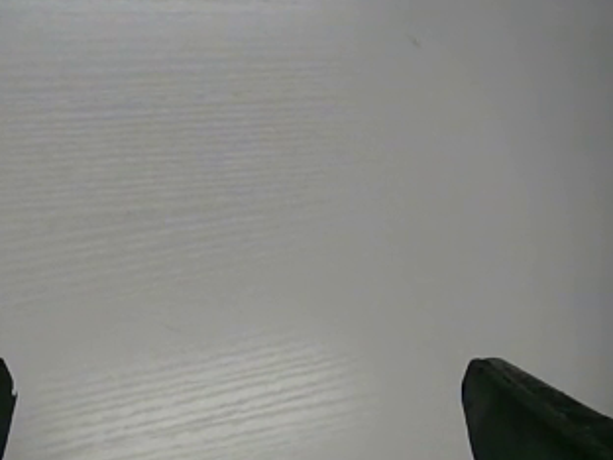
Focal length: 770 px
Q1. What's the distance from my viewpoint to the spot at pixel (488,419)?
A1. Depth: 13.8 cm.

Q2. Any idea how far the spot at pixel (572,160) is from the spot at pixel (103,4)?
A2. I'd say 28.0 cm.

Q3. In this picture, how far from the camera is the spot at pixel (572,160)?
A3. It's 45.9 cm away.

Q4. Does the spot at pixel (592,315) or the spot at pixel (103,4) sit farther from the camera?
A4. That's the spot at pixel (592,315).

Q5. What distance is the spot at pixel (211,185) from the camera at?
A5. Its depth is about 35.7 cm.

Q6. Check whether the spot at pixel (545,317) lies at a greater depth than the spot at pixel (107,152).
A6. Yes.

Q7. Tell me the distance between the spot at pixel (107,152) and the spot at pixel (592,315).
A7. It comes to 31.5 cm.

